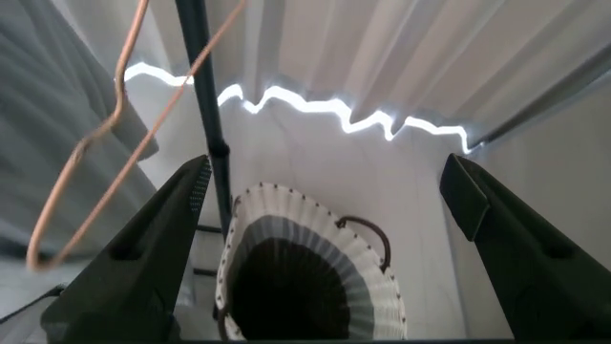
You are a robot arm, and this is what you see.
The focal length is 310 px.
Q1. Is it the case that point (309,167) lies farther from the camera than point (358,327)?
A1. yep

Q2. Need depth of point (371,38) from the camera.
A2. 1014 mm

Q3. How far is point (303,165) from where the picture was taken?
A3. 1221 mm

